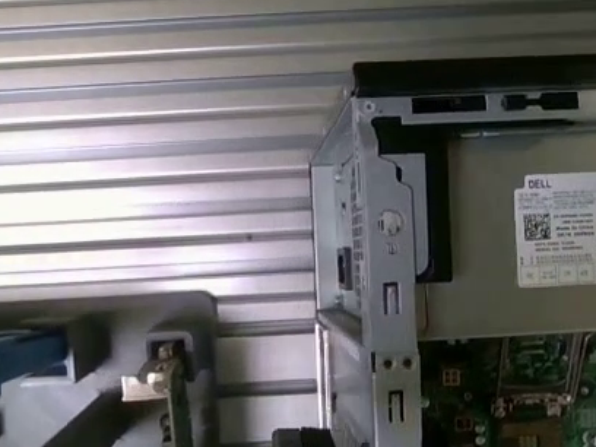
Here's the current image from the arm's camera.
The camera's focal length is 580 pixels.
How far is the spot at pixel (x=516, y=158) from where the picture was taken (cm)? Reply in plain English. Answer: 22.6 centimetres, roughly.
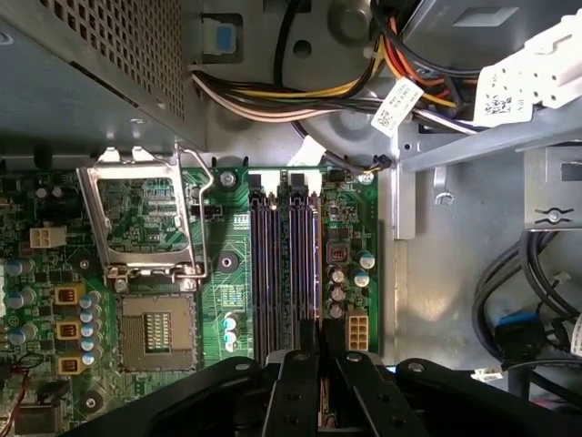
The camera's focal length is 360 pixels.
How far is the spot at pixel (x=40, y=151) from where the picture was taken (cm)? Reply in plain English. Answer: 18.0 centimetres, roughly.
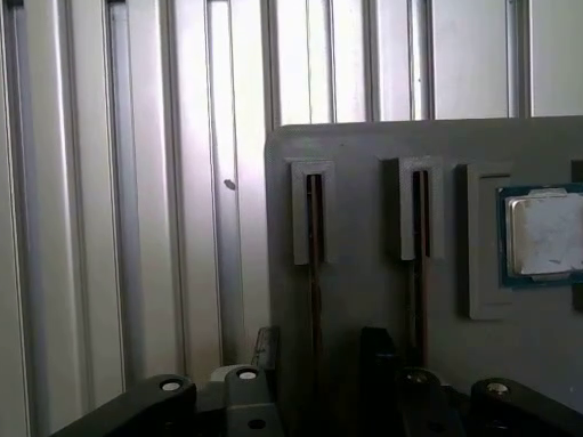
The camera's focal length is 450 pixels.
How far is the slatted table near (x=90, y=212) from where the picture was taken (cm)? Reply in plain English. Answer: 17.7 centimetres, roughly.
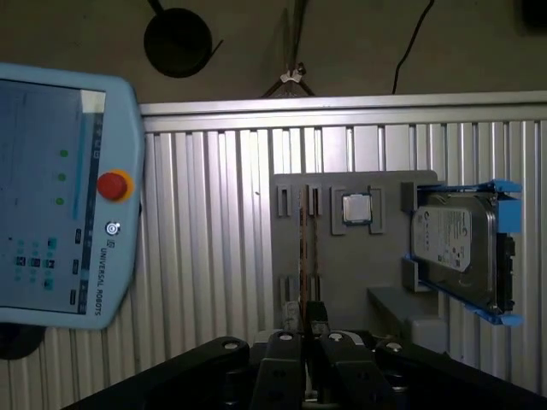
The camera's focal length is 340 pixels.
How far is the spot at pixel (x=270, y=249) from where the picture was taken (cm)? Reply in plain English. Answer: 42.1 centimetres, roughly.
